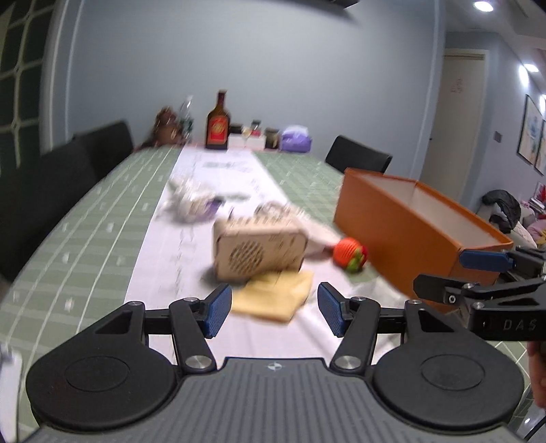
Need the camera-distance difference: the spot at (392, 271) minus the spot at (425, 231). Answer in centimetres.
Answer: 6.2
Depth reading at the spot at (414, 90)? Answer in centimetres.
Answer: 123.9
Which has more distance from the camera: the spot at (76, 308) or the spot at (194, 226)?
Answer: spot at (194, 226)
i need the depth for the spot at (271, 235)
Answer in centimetres.
Answer: 30.2
